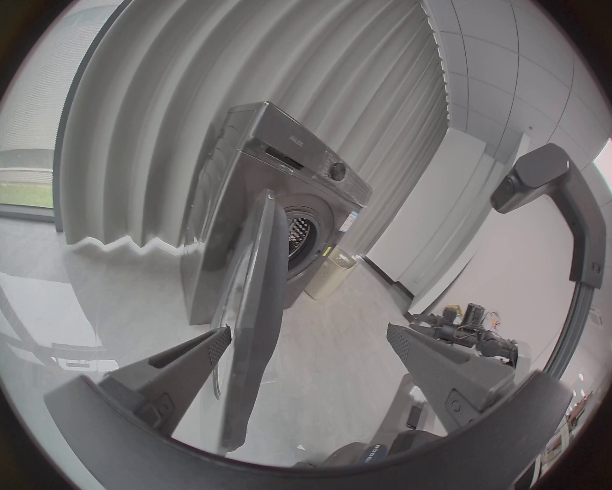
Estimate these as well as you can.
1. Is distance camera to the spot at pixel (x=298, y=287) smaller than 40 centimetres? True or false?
False
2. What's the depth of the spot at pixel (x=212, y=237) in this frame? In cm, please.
41 centimetres
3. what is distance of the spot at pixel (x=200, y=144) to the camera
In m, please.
0.61 metres
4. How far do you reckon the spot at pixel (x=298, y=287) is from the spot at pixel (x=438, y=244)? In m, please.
2.67 metres
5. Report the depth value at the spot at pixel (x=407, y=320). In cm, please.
175 centimetres
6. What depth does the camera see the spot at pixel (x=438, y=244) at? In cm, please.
228 centimetres
